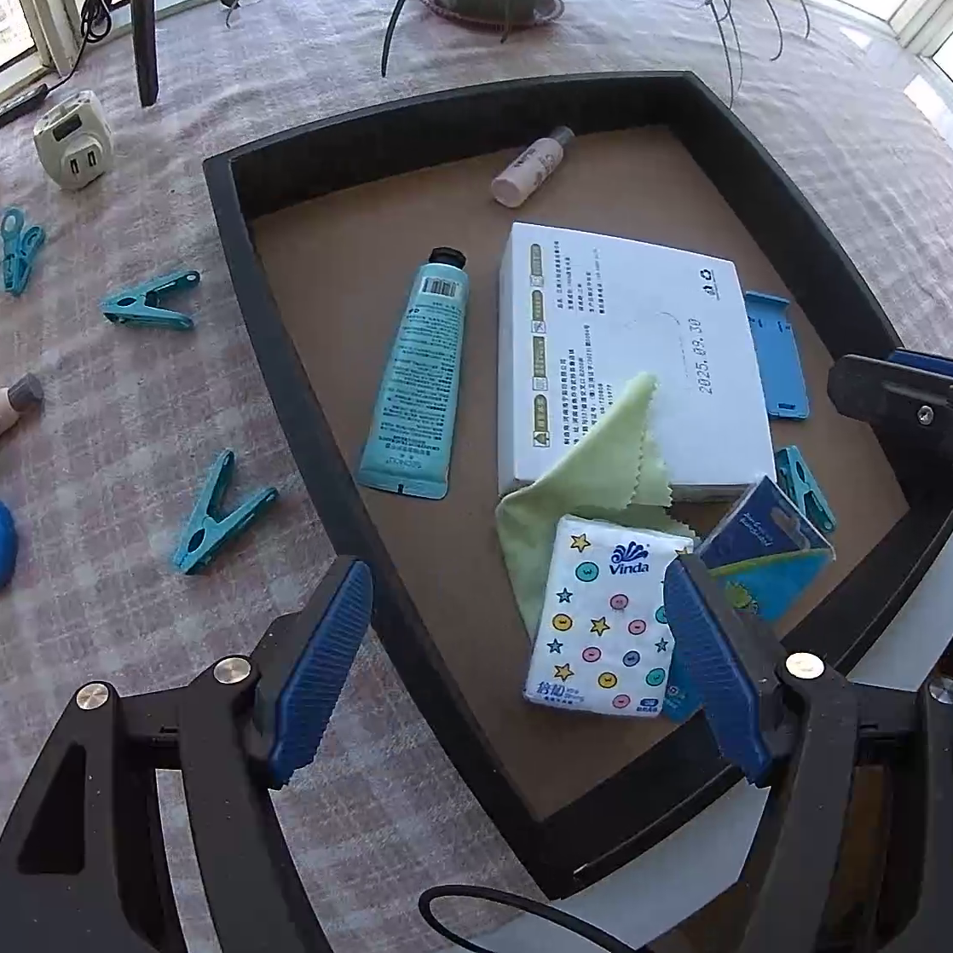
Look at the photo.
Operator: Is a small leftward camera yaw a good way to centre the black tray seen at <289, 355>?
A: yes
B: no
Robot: A
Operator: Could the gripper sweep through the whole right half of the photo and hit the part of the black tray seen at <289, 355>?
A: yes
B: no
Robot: B
